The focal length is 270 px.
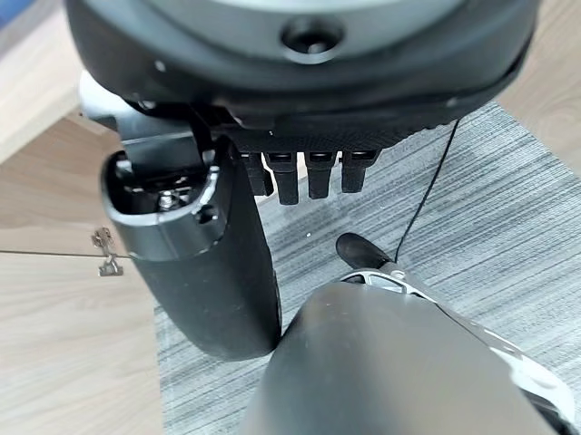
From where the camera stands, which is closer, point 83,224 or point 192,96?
point 192,96

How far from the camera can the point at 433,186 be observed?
1.911 ft

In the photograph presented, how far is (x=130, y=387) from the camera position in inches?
21.54

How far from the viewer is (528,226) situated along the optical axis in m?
0.53

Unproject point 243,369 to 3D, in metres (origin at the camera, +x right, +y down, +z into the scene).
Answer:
(-0.104, 0.327, 0.636)

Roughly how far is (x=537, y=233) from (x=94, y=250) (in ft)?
2.78

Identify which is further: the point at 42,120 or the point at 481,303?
the point at 481,303

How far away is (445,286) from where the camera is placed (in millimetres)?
557

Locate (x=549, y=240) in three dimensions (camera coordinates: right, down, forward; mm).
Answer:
(495, 26, 523)

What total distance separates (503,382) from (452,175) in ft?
1.97

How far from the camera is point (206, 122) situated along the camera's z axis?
0.202 feet

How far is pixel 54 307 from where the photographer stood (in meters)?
0.44

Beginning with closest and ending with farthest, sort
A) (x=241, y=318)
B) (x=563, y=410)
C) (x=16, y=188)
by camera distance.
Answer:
(x=241, y=318) < (x=563, y=410) < (x=16, y=188)

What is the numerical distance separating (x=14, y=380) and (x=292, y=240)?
49.9 centimetres

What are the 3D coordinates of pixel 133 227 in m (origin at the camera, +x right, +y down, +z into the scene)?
(-0.030, 0.000, 0.054)

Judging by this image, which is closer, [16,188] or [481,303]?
[16,188]

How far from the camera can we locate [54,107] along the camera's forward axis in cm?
26.4

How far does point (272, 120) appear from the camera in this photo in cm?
5.8

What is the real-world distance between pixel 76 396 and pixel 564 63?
859mm

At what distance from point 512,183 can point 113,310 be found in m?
0.82

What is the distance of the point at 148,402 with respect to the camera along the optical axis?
0.58 meters

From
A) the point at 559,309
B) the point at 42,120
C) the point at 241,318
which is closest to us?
the point at 241,318

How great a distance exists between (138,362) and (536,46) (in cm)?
86.3
